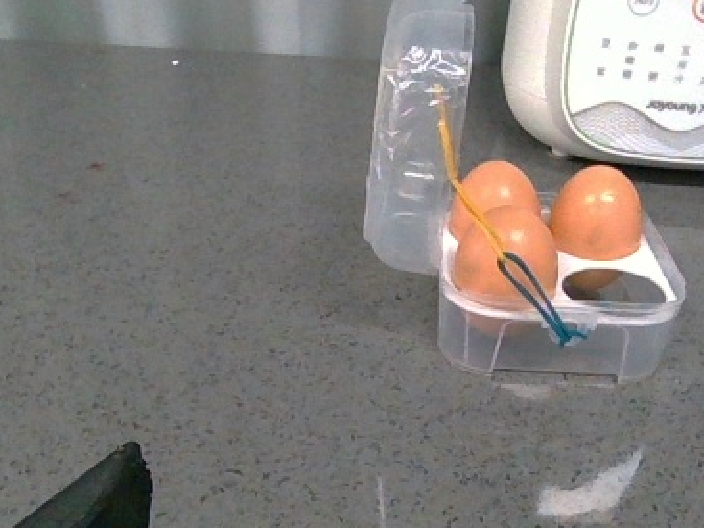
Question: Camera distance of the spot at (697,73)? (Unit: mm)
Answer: Approximately 444 millimeters.

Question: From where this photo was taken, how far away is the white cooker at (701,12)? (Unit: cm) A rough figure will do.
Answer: Approximately 43 centimeters.

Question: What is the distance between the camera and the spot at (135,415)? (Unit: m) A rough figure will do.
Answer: 0.29 meters or so.

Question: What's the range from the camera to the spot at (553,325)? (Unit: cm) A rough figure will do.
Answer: 29 centimeters or so.

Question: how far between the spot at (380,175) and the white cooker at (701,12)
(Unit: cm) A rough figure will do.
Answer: roughly 25 centimeters

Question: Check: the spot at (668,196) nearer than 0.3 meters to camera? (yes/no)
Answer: no

